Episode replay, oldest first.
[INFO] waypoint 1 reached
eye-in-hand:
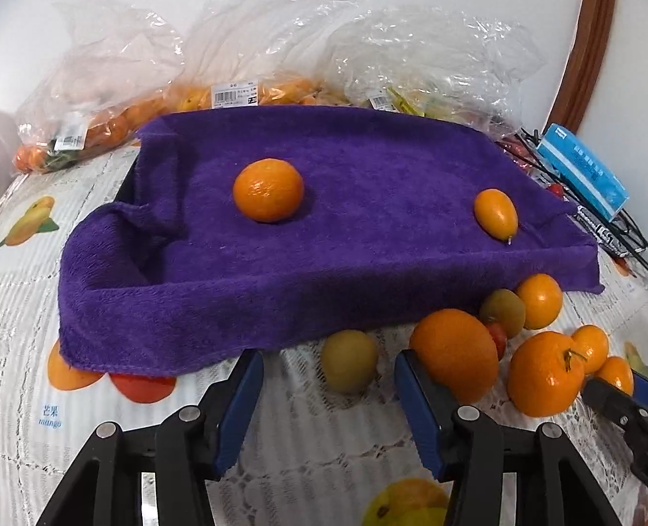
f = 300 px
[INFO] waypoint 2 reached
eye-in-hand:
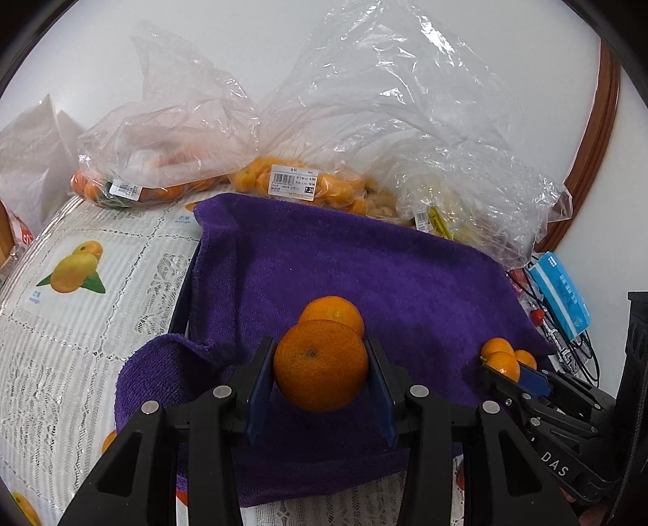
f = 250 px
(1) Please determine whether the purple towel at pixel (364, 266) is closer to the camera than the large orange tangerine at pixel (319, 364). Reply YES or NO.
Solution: NO.
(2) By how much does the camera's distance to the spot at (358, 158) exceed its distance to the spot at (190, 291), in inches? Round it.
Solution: 5
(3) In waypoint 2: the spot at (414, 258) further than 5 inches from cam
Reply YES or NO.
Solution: YES.
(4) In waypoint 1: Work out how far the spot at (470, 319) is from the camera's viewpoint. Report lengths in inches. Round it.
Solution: 4
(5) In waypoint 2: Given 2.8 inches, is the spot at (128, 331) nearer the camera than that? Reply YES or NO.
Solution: NO.
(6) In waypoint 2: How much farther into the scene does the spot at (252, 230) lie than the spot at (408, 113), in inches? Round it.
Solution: 4
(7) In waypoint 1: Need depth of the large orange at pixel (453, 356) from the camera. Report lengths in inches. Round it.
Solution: 4
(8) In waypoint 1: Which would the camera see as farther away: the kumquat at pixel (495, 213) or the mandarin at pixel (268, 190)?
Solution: kumquat
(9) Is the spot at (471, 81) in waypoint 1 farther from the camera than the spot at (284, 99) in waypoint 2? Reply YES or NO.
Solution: YES.
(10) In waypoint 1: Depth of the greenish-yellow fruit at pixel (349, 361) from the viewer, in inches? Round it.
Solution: 4
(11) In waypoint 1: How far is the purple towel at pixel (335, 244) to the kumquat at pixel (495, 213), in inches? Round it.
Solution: 5
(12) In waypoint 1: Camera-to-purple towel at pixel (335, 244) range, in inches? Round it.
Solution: 7
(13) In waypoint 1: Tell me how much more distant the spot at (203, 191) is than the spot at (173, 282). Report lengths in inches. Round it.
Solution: 2
